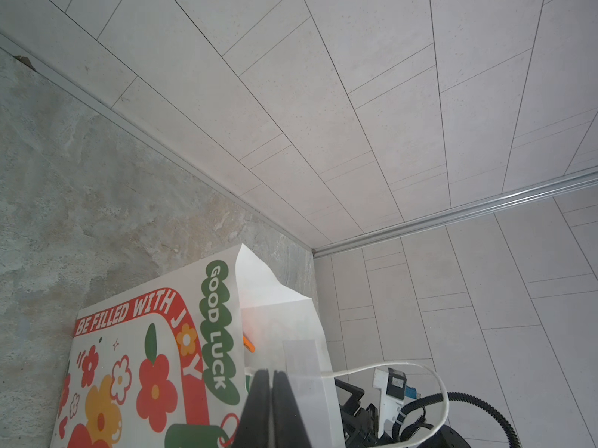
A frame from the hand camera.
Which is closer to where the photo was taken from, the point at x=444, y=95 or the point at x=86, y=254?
point at x=86, y=254
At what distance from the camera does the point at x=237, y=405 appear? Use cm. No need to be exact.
13
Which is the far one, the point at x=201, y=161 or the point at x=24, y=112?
point at x=201, y=161
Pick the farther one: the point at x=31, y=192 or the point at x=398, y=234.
point at x=398, y=234
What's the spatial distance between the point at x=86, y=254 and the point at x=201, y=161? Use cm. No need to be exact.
30
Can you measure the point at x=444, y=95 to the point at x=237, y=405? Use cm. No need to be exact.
56
